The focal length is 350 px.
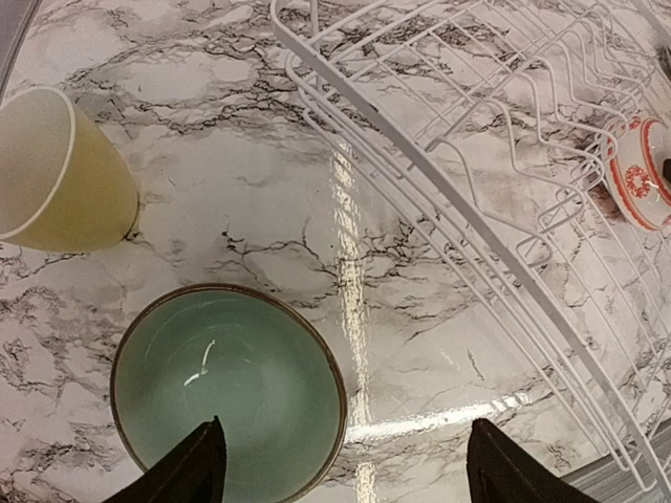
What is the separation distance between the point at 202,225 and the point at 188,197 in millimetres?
23

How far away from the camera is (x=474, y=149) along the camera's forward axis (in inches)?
9.90

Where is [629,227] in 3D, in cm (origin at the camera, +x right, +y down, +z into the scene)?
(27.9, -3.0, 26.5)

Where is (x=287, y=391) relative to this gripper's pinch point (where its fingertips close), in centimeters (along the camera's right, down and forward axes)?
(-3.4, 2.7, 10.8)

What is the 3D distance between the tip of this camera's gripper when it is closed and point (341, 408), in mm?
69

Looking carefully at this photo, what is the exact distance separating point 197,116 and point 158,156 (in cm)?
4.0

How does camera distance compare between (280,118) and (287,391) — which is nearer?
(287,391)

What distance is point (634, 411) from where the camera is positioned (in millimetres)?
242

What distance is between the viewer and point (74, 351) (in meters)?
0.198

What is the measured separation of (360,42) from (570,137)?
20.8 centimetres

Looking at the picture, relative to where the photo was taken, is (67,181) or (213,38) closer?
(67,181)

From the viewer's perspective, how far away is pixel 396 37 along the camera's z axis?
0.259 m

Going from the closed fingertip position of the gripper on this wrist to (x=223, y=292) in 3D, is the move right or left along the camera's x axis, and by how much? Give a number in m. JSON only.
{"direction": "left", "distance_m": 0.058}

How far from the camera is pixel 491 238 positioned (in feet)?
0.798

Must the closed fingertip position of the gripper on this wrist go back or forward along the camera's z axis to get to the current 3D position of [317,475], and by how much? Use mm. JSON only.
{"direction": "forward", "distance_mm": 62}

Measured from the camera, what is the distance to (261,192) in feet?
0.748

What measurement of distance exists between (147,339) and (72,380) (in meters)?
0.106

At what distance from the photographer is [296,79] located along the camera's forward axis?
0.795 feet

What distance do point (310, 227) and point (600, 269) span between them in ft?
0.818

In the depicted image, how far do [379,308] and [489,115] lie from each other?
7.12 inches

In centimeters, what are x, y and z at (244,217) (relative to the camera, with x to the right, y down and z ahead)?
(-6.4, -2.7, 22.5)

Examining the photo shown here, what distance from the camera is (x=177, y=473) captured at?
6.4 cm

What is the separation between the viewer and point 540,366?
0.235 meters

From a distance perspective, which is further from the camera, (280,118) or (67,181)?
(280,118)

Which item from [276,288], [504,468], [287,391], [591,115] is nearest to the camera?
[504,468]

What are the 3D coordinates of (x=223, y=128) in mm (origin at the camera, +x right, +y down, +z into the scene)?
(-84, -92, 231)

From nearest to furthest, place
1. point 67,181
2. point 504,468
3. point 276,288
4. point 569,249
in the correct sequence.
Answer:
point 504,468, point 67,181, point 276,288, point 569,249
